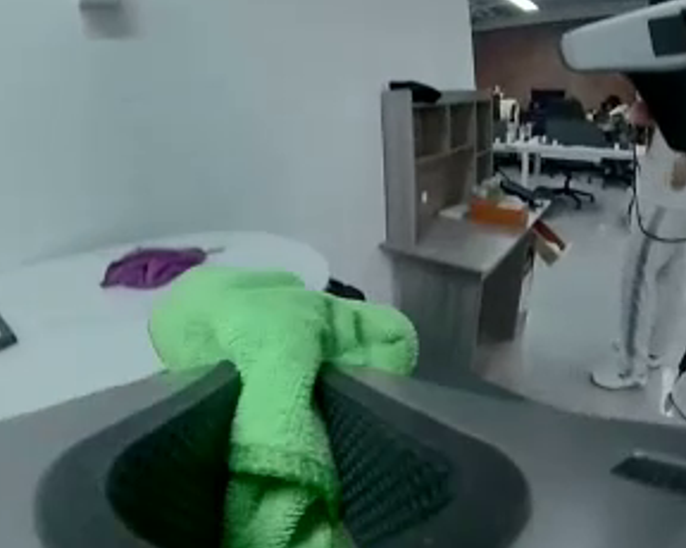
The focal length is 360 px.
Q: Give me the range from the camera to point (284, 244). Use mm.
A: Looks like 702 millimetres.
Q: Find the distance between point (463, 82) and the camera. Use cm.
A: It's roughly 174.1 centimetres from the lens.
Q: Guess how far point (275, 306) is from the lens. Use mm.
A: Its depth is about 122 millimetres.
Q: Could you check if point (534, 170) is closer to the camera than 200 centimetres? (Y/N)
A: N
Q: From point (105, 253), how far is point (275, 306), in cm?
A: About 69.5 centimetres.
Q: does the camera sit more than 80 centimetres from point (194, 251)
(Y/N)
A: N
